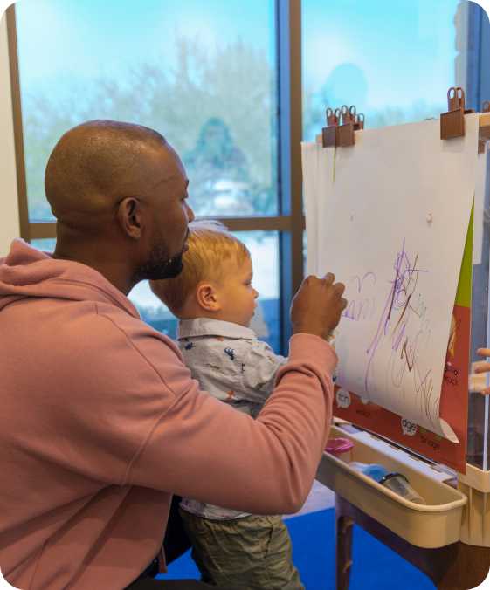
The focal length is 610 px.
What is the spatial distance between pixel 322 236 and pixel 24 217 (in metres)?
1.31

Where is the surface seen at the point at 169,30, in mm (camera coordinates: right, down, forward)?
(-317, -1119, 2578)

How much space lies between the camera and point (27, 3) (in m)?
2.26

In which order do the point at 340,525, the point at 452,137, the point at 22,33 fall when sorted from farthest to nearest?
the point at 22,33 > the point at 340,525 > the point at 452,137

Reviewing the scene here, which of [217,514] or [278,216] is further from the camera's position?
[278,216]

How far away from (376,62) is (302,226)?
2.89 ft

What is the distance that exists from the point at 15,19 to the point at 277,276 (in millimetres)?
1529

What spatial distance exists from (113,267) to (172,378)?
0.20 m

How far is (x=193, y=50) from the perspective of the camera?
2.64m

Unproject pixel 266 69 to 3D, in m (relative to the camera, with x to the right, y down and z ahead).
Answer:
(0.10, -1.02, 2.77)

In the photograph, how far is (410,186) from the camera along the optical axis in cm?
105

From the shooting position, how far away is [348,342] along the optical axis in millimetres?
1229

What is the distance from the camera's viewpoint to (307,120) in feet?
9.20

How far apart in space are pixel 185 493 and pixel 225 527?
388 millimetres

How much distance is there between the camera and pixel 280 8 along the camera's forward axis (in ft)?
8.73

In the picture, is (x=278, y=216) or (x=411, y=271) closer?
(x=411, y=271)

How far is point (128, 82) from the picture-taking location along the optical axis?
2527 millimetres

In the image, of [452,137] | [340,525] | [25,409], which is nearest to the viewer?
[25,409]

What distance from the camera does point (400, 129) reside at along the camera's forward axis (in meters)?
1.06

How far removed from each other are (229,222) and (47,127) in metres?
0.81

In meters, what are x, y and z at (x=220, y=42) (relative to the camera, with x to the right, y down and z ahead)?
(-0.11, -1.11, 2.69)

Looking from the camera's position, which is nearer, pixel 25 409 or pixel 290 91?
pixel 25 409

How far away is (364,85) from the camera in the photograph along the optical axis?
289 cm
